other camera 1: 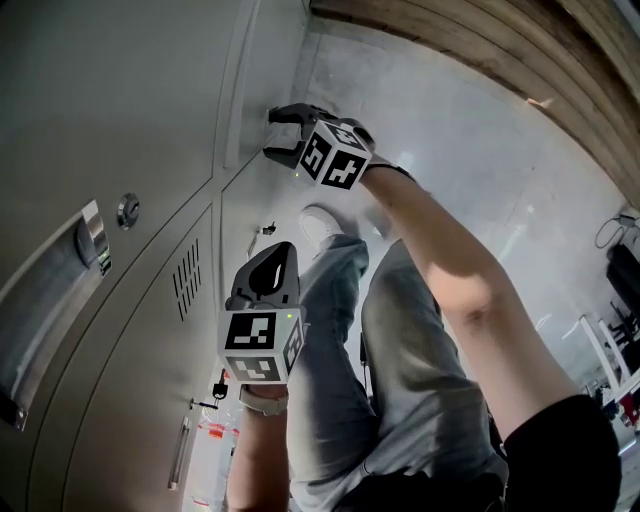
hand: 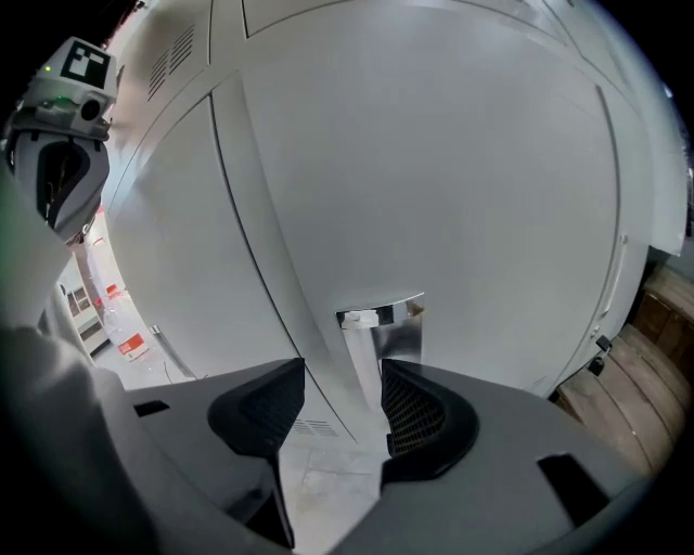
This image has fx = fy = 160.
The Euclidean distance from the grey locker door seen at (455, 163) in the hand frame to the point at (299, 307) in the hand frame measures 11.2 centimeters.
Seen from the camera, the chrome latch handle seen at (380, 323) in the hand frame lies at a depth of 9.8 centimeters.
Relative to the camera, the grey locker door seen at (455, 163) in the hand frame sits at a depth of 5.7 centimeters.
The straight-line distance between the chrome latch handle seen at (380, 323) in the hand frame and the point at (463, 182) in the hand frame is 8.8 centimeters.
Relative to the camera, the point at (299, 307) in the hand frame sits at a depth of 9.8 centimeters.
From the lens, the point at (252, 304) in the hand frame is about 10.3 centimeters away.
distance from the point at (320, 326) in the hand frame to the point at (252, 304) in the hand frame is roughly 5.0 centimeters
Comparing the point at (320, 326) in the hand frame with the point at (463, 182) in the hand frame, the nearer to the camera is the point at (463, 182) in the hand frame.
